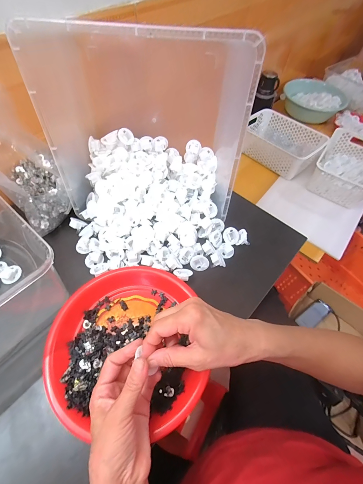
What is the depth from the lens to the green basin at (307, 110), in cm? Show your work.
Edges: (284, 101), (347, 101)
True span parallel to the image plane ≈ 33.2 cm
Span in pixels = 347 - 284 = 63 px
Focal length ≈ 230 px
Depth = focal length · true span / span in pixels = 230 · 33.2 / 63 = 121.2 cm
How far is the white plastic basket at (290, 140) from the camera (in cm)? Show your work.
Edges: (248, 124), (318, 157)
True span parallel to the image plane ≈ 32.6 cm
Span in pixels = √((318 - 248)² + (157 - 124)²) = 77 px
Depth = focal length · true span / span in pixels = 230 · 32.6 / 77 = 97.4 cm
